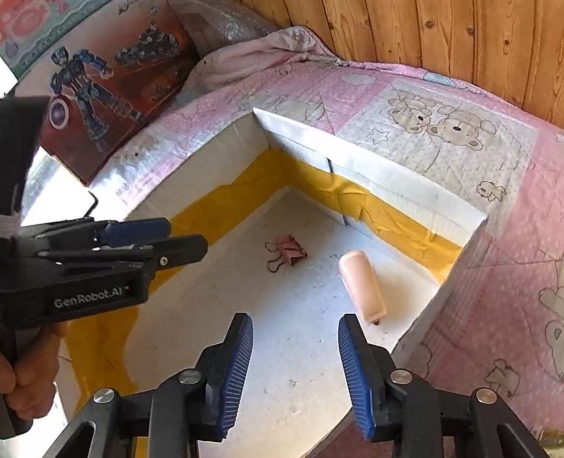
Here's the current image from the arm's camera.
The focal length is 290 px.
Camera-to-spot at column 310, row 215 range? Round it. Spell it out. Thirty-one centimetres
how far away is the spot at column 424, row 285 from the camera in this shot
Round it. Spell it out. Twenty-four centimetres
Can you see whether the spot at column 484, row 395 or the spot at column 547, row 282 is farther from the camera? The spot at column 547, row 282
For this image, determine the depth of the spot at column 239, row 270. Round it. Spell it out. Twenty-nine centimetres
